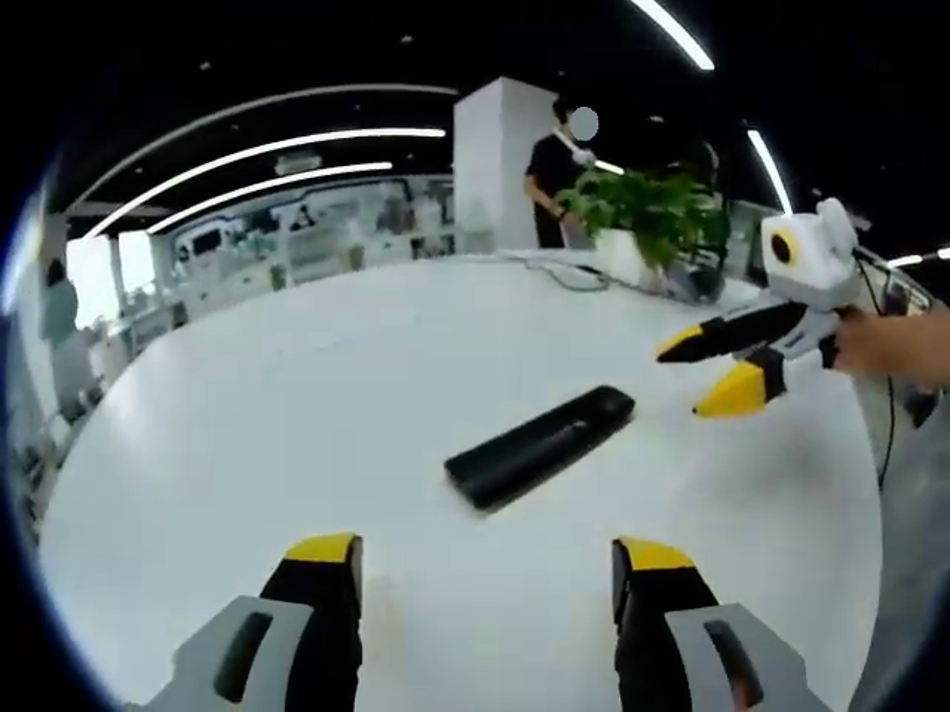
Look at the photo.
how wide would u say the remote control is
approximately 3.8cm

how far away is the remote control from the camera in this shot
approximately 19.0cm

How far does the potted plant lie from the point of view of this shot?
approximately 51.4cm

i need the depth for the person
approximately 123.7cm

